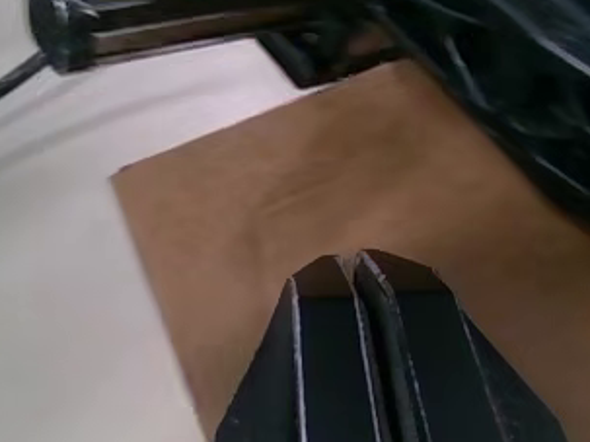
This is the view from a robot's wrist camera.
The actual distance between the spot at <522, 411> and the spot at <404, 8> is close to six centimetres.
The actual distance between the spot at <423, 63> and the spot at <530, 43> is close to two centimetres.
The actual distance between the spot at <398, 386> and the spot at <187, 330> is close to five centimetres.
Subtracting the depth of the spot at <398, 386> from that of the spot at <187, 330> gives four centimetres.
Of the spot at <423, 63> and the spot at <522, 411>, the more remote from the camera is the spot at <423, 63>.
